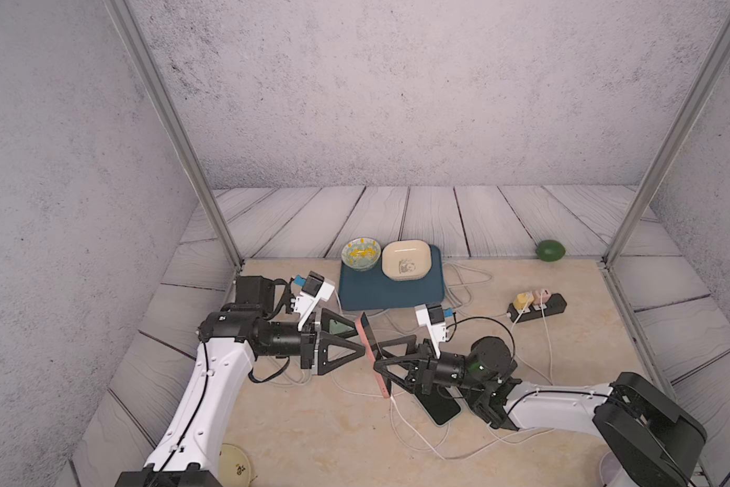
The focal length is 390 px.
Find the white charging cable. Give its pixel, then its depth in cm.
(438, 437), 87.9 cm
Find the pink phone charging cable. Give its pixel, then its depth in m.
(504, 443), 0.865 m
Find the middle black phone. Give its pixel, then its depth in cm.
(436, 401), 90.6 cm
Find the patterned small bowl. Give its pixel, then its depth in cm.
(359, 254), 121.0 cm
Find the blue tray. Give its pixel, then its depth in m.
(359, 291), 1.144 m
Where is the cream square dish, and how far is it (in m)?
(401, 260), 1.193 m
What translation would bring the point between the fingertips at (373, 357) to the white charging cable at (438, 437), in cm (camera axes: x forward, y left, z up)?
19.1, -13.3, -21.1
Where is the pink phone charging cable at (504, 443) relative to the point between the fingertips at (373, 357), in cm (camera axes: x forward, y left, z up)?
17.8, -27.4, -22.0
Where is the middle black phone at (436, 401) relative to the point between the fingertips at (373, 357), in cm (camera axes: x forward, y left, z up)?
21.8, -13.0, -14.1
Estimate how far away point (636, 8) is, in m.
0.775
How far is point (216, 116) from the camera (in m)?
0.929
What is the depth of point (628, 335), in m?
1.072
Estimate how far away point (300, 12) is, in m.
0.779
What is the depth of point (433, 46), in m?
0.825
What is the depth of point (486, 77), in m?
0.872
